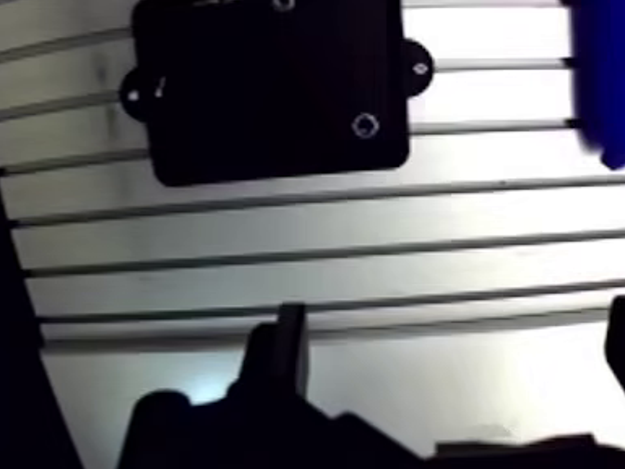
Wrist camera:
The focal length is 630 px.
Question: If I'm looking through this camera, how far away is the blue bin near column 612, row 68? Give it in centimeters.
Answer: 41.2 cm.

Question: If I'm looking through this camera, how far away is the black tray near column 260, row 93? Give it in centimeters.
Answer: 46.3 cm.

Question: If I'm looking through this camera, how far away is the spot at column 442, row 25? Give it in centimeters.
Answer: 44.5 cm.

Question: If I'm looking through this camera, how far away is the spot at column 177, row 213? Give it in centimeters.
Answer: 51.5 cm.

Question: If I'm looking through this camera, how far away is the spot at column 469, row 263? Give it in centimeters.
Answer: 51.8 cm.

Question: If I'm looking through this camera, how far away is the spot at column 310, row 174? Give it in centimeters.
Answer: 47.9 cm.

